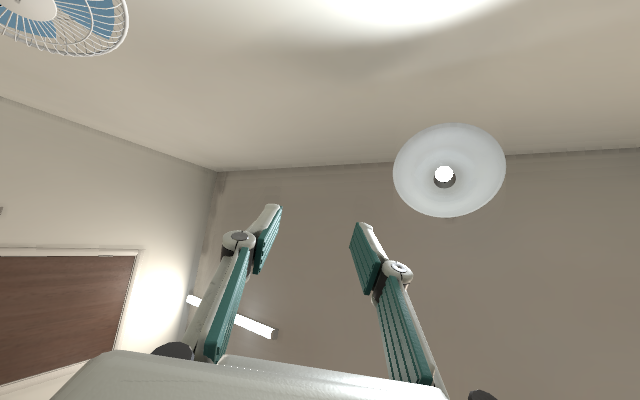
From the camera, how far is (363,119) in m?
1.14

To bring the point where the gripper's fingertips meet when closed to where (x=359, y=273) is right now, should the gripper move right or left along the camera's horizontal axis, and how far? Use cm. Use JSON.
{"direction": "right", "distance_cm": 2.9}

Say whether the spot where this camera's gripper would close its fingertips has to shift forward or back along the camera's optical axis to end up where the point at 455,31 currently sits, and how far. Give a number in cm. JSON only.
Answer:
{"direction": "forward", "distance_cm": 45.9}

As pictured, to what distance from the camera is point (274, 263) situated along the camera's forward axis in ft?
6.54

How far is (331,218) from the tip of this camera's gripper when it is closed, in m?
1.64

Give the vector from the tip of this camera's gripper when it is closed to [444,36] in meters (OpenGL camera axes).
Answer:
(0.355, 0.491, -0.478)

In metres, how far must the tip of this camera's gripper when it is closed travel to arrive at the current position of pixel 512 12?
0.79

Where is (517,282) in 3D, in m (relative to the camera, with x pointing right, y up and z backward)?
(1.030, -0.430, -1.193)

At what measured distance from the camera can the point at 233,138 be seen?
5.236 ft

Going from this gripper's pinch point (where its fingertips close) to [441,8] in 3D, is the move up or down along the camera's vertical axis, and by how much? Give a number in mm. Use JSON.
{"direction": "up", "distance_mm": 509}

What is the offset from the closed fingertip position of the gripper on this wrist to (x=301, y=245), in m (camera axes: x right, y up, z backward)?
(-0.151, -0.349, -1.724)

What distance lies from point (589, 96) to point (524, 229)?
68.4 cm

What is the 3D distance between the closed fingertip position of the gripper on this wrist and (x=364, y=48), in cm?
76.2

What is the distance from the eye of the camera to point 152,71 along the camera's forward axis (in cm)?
97.0

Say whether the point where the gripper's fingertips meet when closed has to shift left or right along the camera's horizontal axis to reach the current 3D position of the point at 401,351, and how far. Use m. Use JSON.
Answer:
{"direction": "right", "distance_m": 0.033}

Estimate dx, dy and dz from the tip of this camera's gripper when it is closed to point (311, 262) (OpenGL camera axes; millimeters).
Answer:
(-65, -468, -1646)

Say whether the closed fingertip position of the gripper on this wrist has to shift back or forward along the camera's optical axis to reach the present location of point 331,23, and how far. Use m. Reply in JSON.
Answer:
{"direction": "forward", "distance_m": 0.482}

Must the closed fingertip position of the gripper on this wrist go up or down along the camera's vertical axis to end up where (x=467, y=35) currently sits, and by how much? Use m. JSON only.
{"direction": "up", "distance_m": 0.485}

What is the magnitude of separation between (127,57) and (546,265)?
211.3cm

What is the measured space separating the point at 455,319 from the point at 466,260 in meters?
0.34
